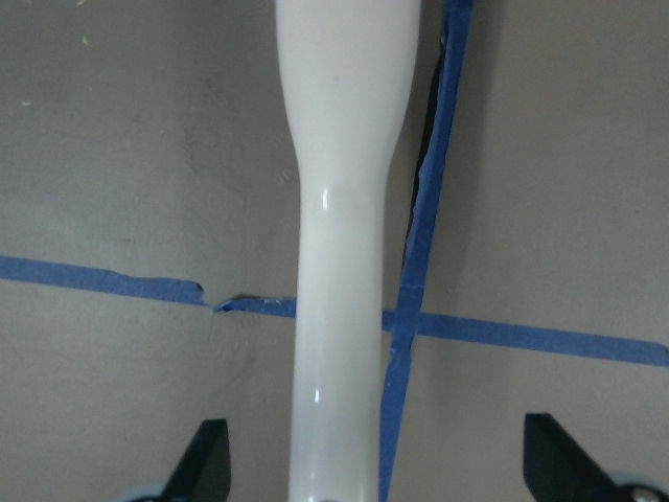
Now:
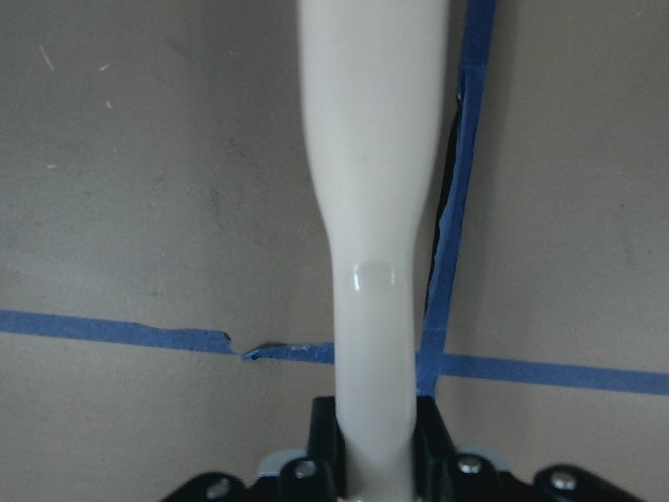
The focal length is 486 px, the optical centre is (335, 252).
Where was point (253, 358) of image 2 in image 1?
[225, 310]
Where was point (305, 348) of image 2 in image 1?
[279, 302]
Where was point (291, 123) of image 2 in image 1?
[269, 65]
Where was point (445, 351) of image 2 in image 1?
[422, 310]
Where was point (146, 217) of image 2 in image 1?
[120, 159]
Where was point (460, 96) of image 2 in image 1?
[443, 40]
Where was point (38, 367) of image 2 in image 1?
[9, 313]
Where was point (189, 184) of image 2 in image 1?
[164, 126]
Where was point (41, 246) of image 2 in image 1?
[14, 186]
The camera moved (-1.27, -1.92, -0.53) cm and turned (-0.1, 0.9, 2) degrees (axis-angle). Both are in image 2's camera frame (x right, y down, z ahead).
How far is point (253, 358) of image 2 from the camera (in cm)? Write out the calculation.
In image 1: (225, 310)
Lens distortion: small
Corrected for the turn = (225, 310) rotated by (0.1, -0.9, -2) degrees = (219, 313)
Shift in y = 313 - 358 = -45 px
Pixels from centre = 313 - 252 = 61 px
Depth = (focal length * move down - pixels from centre * move ahead) / shift = (486 * (-1.92) - 61 * (-0.53)) / (-45) = (-933.12 - (-32.33)) / (-45) = -900.79 / (-45) = 20.0 cm
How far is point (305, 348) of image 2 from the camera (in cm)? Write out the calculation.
In image 1: (279, 302)
Lens distortion: small
Corrected for the turn = (279, 302) rotated by (0.1, -0.9, -2) degrees = (273, 303)
Shift in y = 303 - 348 = -45 px
Pixels from centre = 303 - 252 = 51 px
Depth = (focal length * move down - pixels from centre * move ahead) / shift = (486 * (-1.92) - 51 * (-0.53)) / (-45) = (-933.12 - (-27.03)) / (-45) = -906.09 / (-45) = 20.1 cm
